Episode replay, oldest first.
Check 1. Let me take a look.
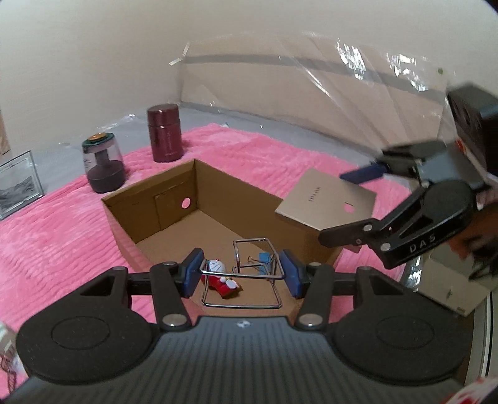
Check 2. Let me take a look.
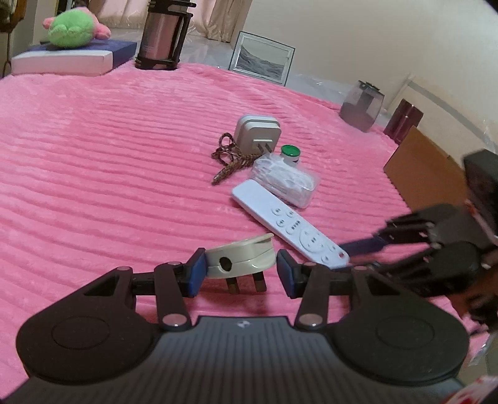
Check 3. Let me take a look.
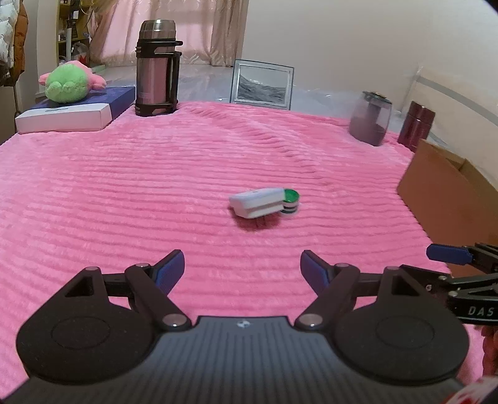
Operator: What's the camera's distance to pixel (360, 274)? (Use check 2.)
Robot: 8.7 cm
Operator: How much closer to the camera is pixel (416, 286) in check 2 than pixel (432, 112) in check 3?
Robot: 46.7 cm
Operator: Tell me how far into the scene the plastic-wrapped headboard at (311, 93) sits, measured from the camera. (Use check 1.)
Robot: 97.6 cm
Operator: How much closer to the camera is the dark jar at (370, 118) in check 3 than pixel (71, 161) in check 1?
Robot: 19.6 cm
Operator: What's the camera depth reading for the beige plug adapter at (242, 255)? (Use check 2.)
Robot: 12.9 cm
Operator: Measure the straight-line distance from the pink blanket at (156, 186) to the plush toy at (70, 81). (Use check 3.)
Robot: 48.7 cm
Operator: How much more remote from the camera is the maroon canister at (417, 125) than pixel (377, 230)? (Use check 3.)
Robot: 31.0 cm
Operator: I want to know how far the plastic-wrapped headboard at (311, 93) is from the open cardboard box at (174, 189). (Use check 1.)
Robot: 83.7 cm
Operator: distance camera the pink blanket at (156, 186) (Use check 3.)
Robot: 35.1 cm
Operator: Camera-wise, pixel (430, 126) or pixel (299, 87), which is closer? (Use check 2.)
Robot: pixel (299, 87)
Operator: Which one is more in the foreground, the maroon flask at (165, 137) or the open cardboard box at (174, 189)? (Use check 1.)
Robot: the open cardboard box
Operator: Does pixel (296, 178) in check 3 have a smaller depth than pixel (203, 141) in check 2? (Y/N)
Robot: N
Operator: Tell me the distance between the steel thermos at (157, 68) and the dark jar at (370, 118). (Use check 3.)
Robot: 64.4 cm
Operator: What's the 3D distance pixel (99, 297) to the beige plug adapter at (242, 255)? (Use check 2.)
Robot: 8.2 cm
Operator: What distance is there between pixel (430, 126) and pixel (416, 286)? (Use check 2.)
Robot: 156.2 cm
